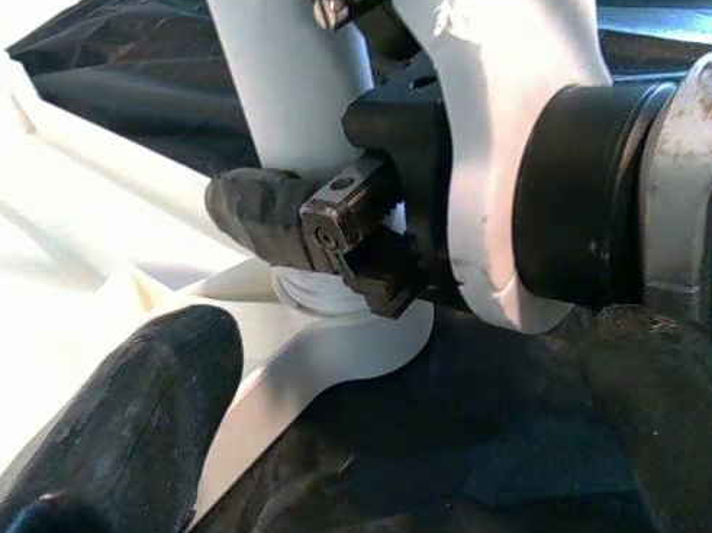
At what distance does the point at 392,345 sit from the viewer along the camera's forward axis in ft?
0.594

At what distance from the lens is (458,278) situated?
0.109m

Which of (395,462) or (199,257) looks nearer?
(395,462)

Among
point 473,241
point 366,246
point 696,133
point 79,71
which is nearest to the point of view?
point 696,133

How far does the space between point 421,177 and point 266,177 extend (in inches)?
2.09

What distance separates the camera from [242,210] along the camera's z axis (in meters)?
0.155

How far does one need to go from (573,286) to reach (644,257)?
0.013 meters

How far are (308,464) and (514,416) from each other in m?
0.062

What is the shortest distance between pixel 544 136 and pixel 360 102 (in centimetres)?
4.2

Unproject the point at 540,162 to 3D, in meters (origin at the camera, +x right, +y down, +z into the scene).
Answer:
(0.031, -0.017, 0.098)

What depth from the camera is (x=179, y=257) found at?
0.222 metres

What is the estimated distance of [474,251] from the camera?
0.334 feet

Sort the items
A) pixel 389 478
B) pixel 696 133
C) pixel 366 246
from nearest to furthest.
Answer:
1. pixel 696 133
2. pixel 366 246
3. pixel 389 478

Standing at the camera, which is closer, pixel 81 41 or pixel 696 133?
pixel 696 133

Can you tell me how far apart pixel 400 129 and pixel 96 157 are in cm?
20.7

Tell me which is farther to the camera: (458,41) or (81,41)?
(81,41)

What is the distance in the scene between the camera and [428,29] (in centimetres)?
9.2

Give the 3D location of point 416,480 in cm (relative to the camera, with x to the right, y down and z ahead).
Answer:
(1.7, 5.9, 16.2)

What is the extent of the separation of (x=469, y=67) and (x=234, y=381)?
64 mm

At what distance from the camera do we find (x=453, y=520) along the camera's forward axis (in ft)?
0.497

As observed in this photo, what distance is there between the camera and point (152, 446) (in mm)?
68

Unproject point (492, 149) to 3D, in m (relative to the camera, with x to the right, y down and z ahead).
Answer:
(0.022, -0.019, 0.094)

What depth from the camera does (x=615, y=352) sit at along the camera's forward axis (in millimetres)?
87
